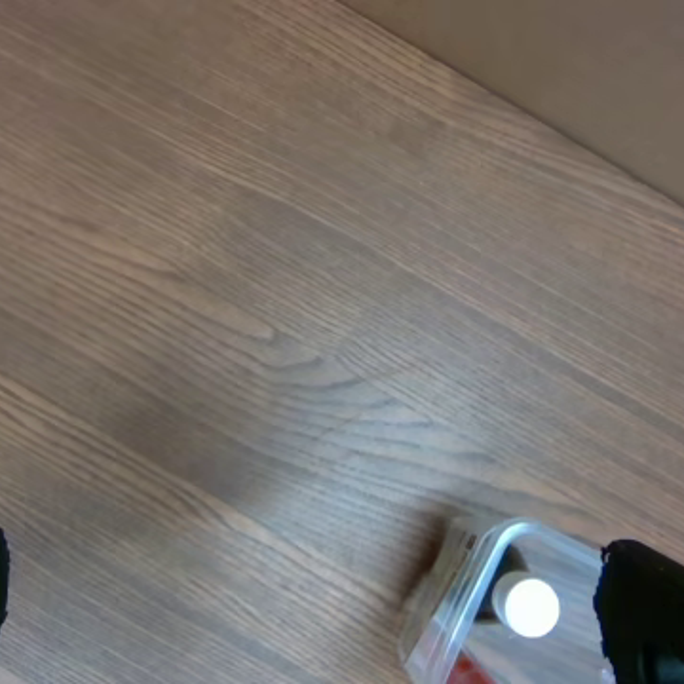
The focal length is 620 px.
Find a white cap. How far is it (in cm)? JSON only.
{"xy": [523, 597], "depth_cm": 32.5}
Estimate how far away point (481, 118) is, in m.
0.487
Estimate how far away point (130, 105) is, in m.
0.455
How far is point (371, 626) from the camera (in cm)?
42.4
